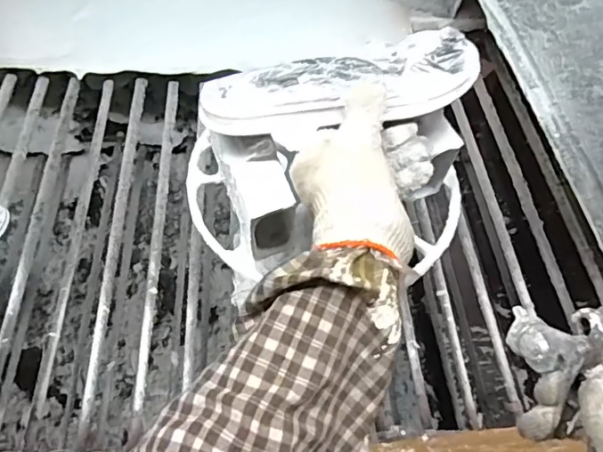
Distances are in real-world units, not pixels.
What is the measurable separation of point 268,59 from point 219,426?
35.30 inches

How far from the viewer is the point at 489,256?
121.4cm

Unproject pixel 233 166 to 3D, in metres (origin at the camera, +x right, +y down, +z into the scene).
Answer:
(-0.057, -0.050, 0.426)

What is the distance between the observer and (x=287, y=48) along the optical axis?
1066mm

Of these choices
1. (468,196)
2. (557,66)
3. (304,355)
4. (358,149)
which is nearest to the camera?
(304,355)

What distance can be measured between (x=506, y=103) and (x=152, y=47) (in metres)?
0.736

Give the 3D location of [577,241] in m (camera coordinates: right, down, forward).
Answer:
(0.468, 0.027, 0.858)

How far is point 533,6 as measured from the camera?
0.829 metres

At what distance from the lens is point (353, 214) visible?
327 mm

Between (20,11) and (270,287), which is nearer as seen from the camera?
(270,287)

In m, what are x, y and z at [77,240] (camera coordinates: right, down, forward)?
(-0.577, 0.038, 1.301)

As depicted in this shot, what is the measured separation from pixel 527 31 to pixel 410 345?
0.556 m

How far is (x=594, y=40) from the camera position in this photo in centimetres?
69.9

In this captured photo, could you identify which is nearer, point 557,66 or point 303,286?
point 303,286

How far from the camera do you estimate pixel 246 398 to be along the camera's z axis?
286 mm

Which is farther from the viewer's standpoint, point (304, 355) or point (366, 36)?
point (366, 36)

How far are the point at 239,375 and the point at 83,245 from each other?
3.803 ft

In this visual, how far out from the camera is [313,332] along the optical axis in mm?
309

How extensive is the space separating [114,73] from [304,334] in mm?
882

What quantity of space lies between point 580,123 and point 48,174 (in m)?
0.871

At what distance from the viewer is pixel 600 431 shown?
0.985 ft

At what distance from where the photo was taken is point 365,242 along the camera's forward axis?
0.316 meters

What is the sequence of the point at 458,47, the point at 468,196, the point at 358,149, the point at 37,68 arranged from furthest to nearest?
the point at 468,196, the point at 37,68, the point at 458,47, the point at 358,149
